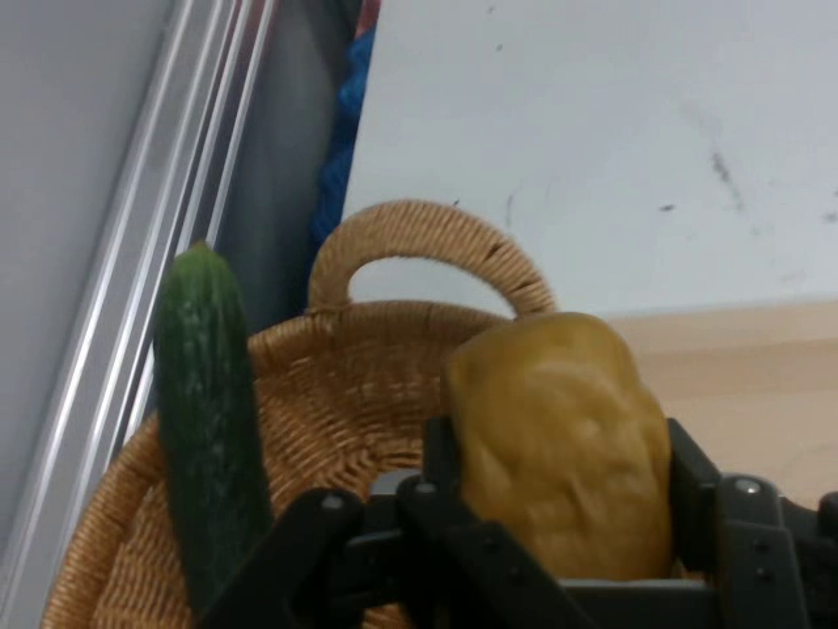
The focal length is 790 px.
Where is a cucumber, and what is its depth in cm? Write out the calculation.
Location: (211, 419)
Edge pixels: (159, 436), (257, 423)
Apparent span = √((257 - 159)² + (436 - 423)²) = 99 px
True span ≈ 3.4 cm
Depth = focal length · true span / apparent span = 790 · 3.4 / 99 = 27.1 cm
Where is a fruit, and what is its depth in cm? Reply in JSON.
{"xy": [562, 447], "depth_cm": 15.1}
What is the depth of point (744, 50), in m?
0.45
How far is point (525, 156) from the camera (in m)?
0.45
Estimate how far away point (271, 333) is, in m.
0.34
